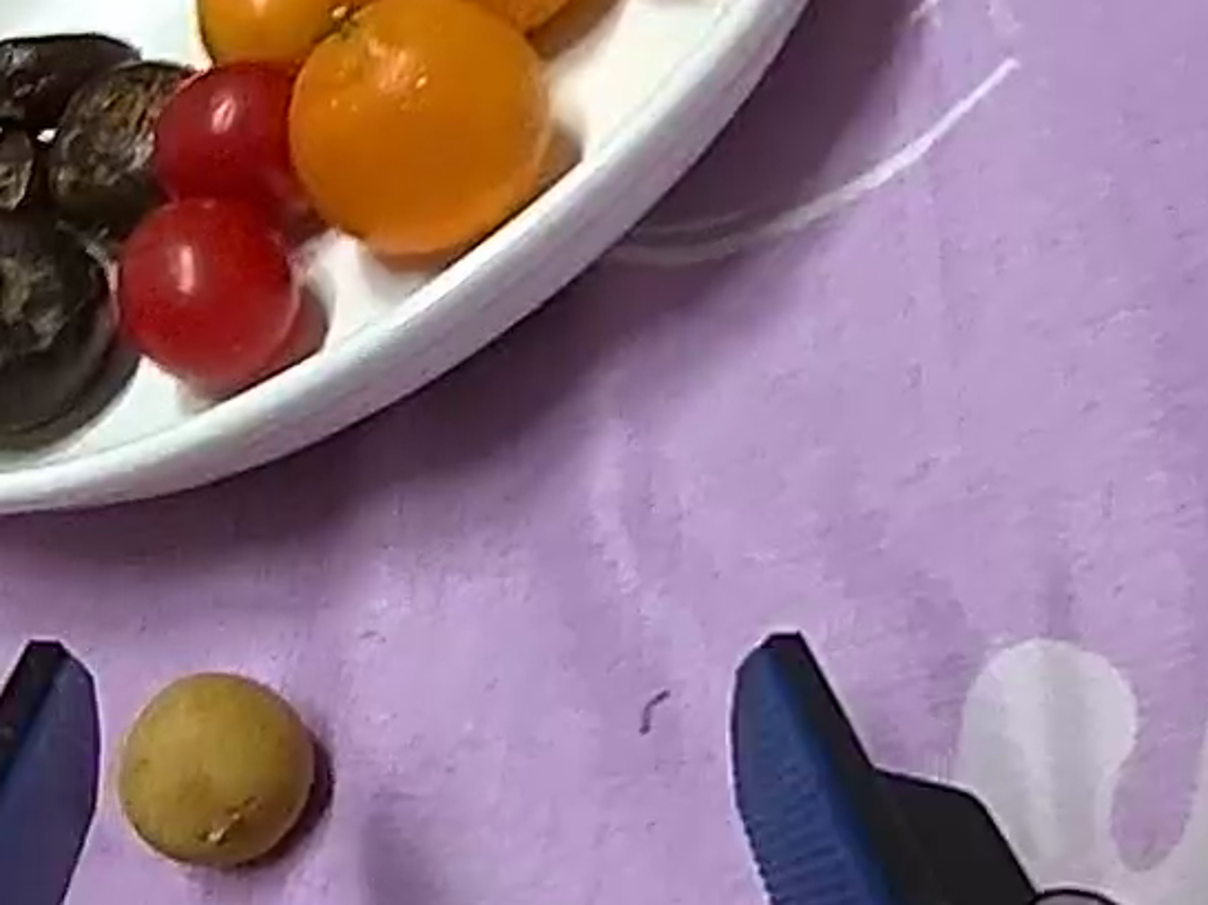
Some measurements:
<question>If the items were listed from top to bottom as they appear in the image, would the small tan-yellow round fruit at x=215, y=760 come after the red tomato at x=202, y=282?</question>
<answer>Yes</answer>
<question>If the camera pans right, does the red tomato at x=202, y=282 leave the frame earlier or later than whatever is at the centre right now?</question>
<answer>Earlier</answer>
